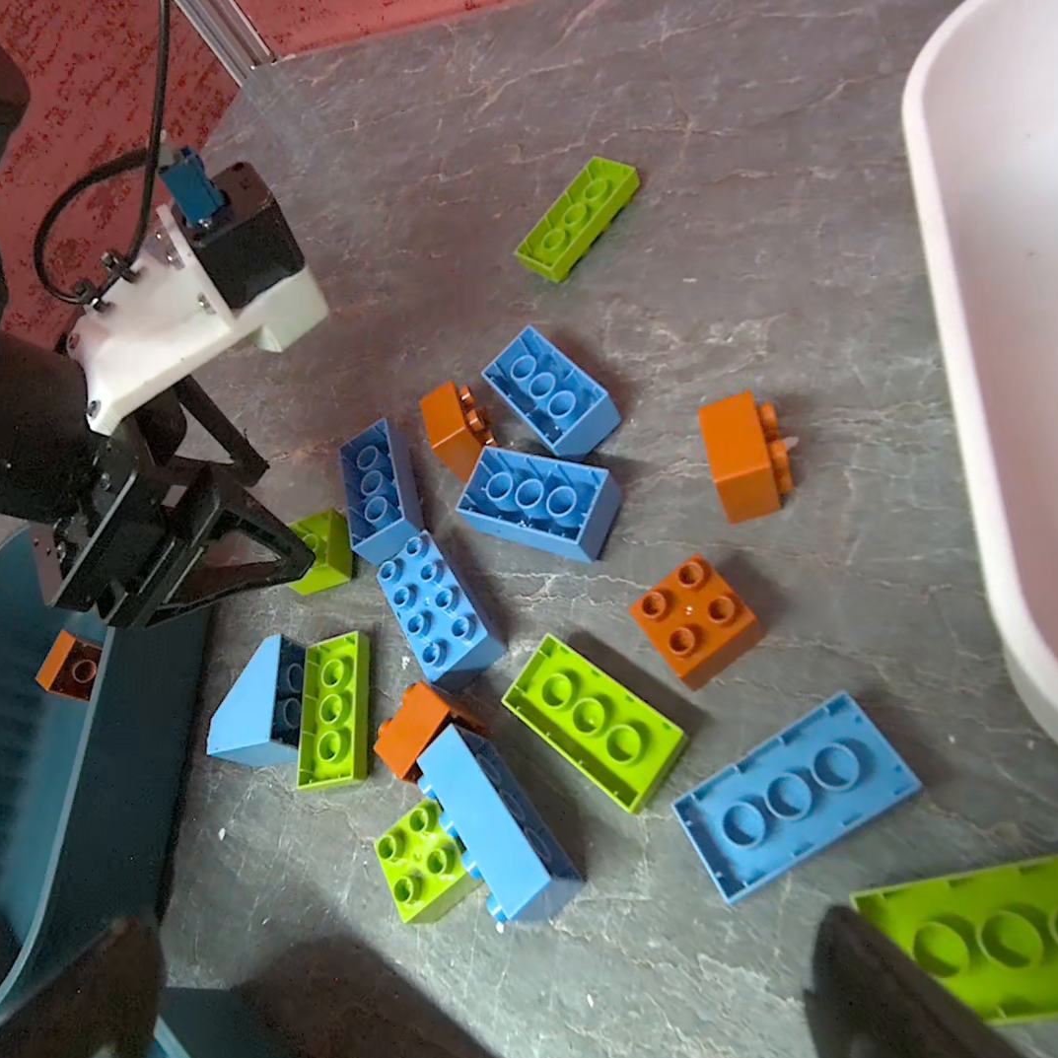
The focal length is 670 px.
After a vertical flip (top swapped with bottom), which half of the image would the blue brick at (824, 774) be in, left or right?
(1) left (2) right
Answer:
(2)
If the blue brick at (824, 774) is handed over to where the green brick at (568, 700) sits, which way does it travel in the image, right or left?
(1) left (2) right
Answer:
(1)
